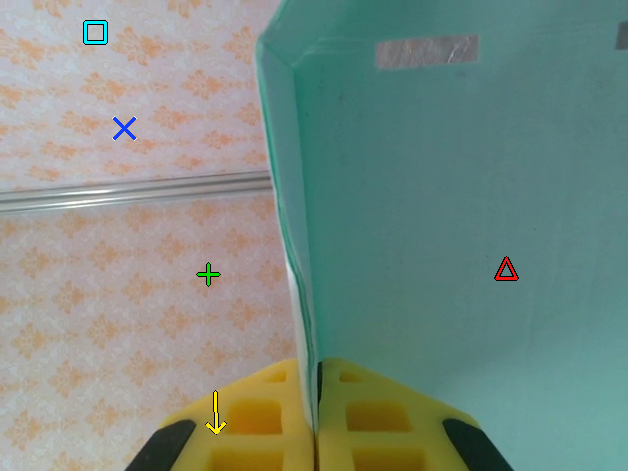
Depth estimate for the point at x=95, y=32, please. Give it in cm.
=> 40.6
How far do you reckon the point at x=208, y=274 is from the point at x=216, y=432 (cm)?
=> 70.7
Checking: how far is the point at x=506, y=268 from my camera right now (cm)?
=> 13.5
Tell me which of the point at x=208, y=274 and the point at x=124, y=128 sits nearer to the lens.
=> point at x=124, y=128
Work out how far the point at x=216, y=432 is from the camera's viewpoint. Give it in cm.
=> 6.0
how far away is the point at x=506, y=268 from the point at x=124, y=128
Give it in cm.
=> 59.4
